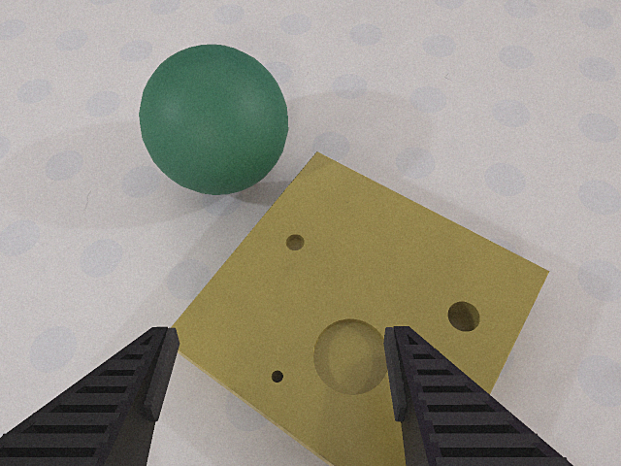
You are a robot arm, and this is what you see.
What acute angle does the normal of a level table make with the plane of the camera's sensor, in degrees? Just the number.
61
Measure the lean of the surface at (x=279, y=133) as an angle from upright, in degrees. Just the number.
7
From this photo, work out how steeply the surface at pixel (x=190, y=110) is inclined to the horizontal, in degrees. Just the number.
37
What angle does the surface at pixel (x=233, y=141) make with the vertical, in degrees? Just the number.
28
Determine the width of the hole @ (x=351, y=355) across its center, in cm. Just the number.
3
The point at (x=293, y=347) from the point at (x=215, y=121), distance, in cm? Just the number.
9
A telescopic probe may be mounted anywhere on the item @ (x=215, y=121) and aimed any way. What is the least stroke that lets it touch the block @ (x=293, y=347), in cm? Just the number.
1
